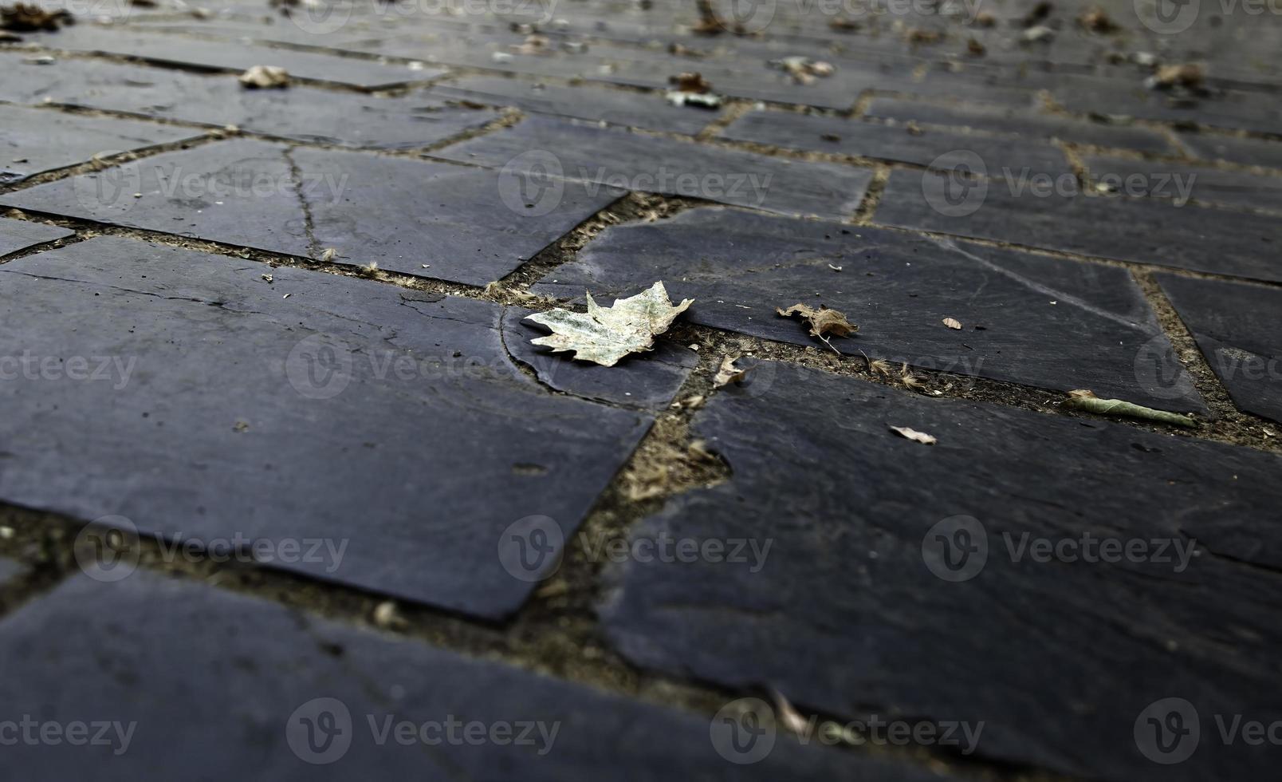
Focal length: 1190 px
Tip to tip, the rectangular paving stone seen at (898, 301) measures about 38.0 centimeters.
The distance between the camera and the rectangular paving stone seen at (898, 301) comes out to 72.4 centimeters.
